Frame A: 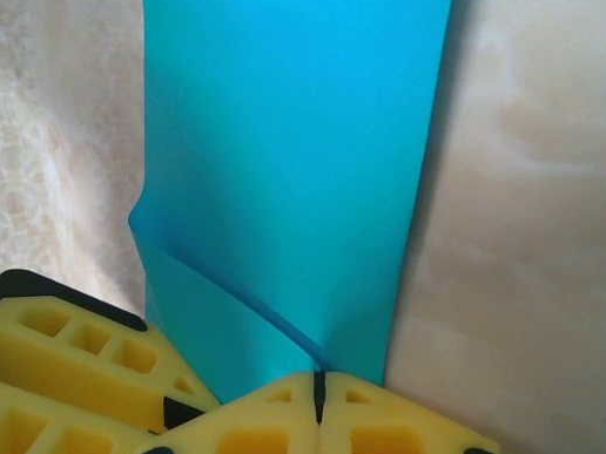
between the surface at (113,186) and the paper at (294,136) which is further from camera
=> The surface at (113,186).
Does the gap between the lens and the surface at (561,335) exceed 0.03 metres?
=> Yes.
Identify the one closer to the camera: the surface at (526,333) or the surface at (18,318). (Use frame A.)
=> The surface at (526,333).
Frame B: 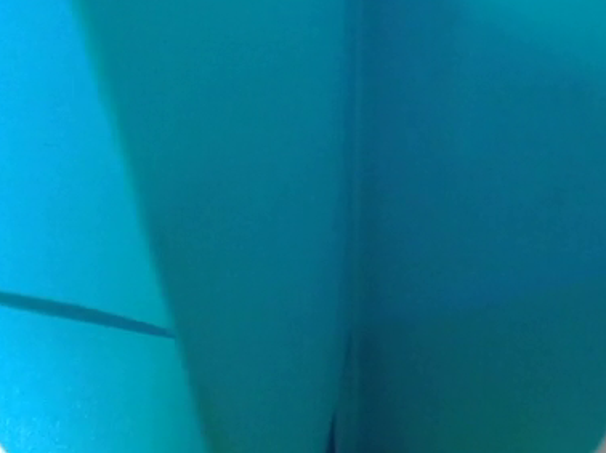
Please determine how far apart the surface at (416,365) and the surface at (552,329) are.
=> 0.02 metres.
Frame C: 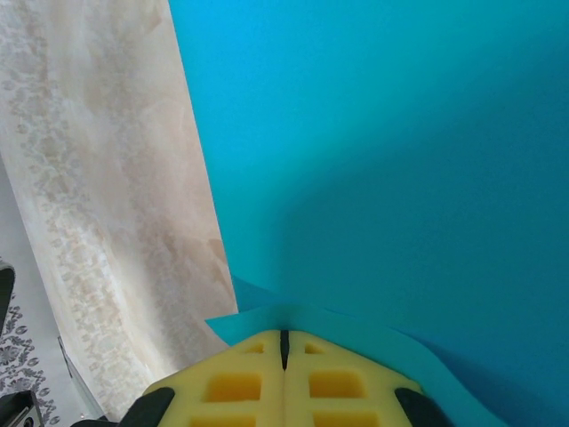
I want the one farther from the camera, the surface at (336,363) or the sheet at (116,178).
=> The sheet at (116,178).
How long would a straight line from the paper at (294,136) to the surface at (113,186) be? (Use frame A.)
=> 0.10 metres.
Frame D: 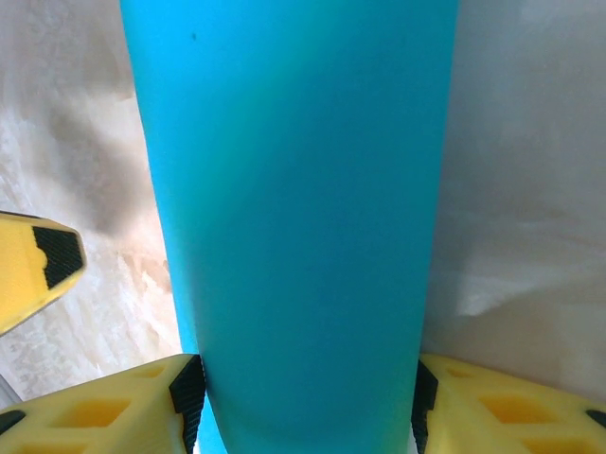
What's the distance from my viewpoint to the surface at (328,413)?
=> 0.08 metres.
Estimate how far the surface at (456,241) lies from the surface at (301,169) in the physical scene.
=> 0.04 metres.
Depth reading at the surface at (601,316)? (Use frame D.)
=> 0.07 metres.
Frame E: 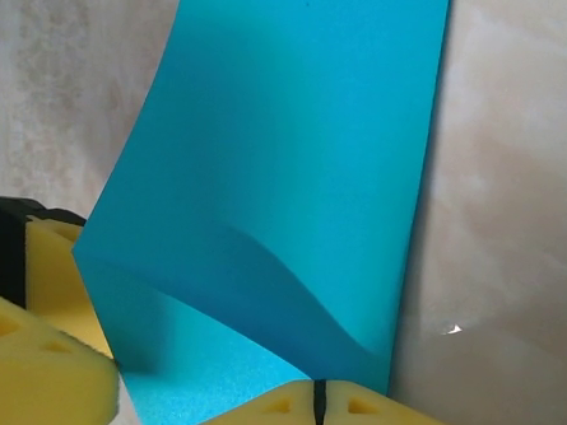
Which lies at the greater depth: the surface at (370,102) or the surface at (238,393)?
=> The surface at (238,393).
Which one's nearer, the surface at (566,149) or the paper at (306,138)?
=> The surface at (566,149).
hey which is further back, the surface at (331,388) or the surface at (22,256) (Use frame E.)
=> The surface at (22,256).
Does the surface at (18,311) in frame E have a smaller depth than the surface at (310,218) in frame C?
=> No.
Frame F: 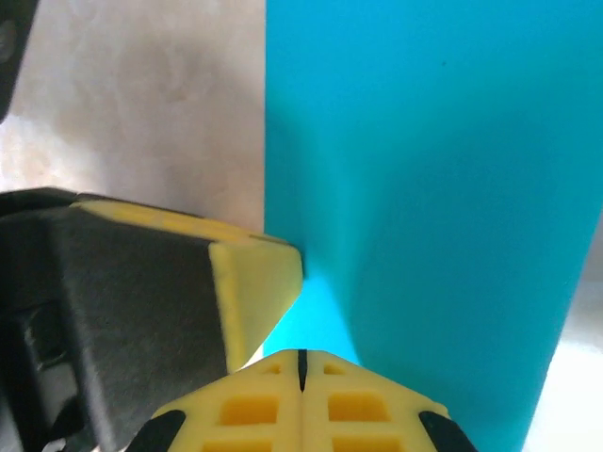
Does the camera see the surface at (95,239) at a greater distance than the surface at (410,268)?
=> No.
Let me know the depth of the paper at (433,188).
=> 0.10 metres.
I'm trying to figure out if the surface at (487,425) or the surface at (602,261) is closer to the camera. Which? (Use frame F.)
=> The surface at (602,261).
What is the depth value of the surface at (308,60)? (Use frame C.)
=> 0.06 metres.
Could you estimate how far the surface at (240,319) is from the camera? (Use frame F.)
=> 0.10 metres.
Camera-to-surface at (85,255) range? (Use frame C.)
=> 0.25 metres.
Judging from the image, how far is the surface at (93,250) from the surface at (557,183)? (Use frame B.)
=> 0.07 metres.
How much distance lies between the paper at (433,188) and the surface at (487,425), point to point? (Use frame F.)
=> 0.07 metres.
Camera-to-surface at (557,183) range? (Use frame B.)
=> 0.09 metres.
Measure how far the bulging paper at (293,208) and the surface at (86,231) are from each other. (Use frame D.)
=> 0.18 metres.
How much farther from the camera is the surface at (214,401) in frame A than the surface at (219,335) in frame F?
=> 0.02 metres.
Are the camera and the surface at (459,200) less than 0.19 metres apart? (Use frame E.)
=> Yes.
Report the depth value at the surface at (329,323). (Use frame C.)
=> 0.08 metres.
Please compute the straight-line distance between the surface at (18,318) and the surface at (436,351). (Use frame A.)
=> 0.10 metres.
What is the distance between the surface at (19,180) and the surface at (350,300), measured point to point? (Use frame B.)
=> 0.05 metres.
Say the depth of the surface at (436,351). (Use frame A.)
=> 0.08 metres.
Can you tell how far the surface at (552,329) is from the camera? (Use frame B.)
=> 0.09 metres.
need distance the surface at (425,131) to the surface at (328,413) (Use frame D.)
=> 0.06 metres.
